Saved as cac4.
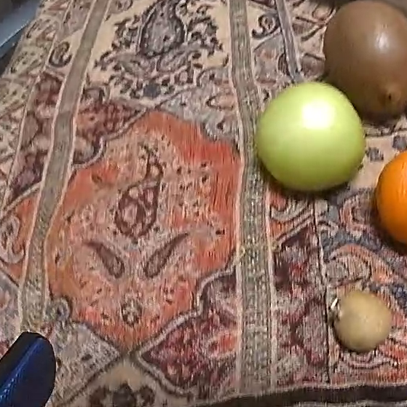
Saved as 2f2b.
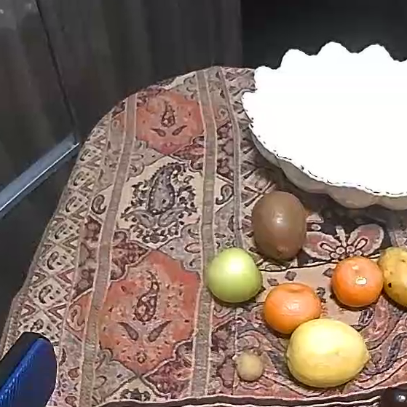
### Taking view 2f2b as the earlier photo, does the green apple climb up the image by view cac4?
yes

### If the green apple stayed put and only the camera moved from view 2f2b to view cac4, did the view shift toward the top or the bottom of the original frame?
the bottom

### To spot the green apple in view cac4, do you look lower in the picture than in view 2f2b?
no

